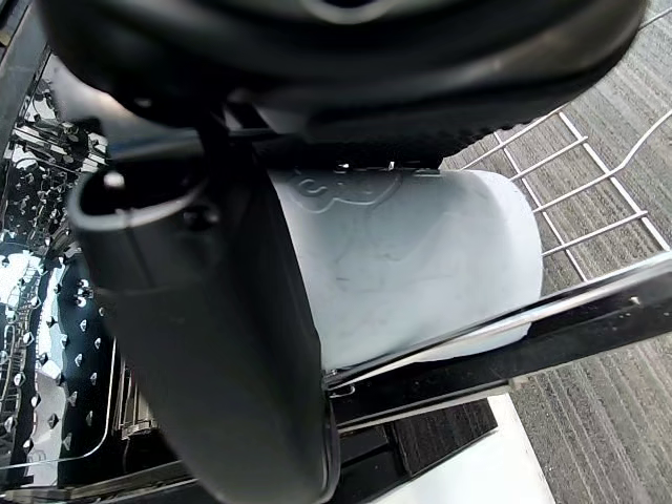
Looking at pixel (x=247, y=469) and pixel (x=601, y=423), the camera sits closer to pixel (x=247, y=469).
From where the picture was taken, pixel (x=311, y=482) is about 7.4cm away.
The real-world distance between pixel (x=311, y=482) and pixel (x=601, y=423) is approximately 57.1cm.
